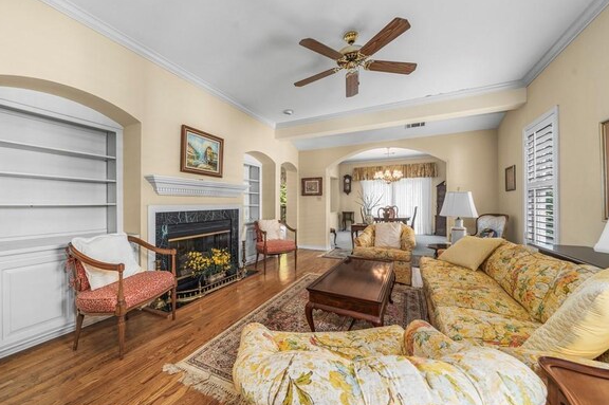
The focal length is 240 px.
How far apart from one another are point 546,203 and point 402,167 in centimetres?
503

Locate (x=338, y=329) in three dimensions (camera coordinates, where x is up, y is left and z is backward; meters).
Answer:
(-1.11, -0.29, -2.15)

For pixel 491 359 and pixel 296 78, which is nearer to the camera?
pixel 491 359

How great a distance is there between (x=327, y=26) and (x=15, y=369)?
3.49 meters

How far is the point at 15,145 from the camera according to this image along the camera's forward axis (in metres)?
1.95

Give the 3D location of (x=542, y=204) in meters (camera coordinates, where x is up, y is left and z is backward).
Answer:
(-0.03, -2.86, -3.06)

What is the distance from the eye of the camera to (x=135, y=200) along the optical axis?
2.50m

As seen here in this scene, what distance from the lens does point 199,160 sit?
3.13 metres

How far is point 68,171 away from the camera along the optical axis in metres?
2.27

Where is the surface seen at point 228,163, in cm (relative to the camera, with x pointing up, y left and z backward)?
(59, 117, -369)

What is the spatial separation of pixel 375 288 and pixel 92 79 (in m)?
3.04

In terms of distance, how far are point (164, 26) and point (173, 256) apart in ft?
6.86

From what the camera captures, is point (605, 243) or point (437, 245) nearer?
point (605, 243)

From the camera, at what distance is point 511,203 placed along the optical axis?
404 centimetres

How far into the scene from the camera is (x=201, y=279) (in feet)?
10.2

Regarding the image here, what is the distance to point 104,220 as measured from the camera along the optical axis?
8.38ft

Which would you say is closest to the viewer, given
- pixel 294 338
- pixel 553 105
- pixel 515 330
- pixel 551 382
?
pixel 551 382

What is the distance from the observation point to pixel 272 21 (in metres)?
2.10

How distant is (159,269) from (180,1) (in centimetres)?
247

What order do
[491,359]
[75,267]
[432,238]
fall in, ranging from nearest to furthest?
[491,359]
[75,267]
[432,238]

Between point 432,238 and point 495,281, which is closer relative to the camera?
point 495,281

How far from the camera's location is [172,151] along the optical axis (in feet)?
9.26

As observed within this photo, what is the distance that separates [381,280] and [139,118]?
2.88 m
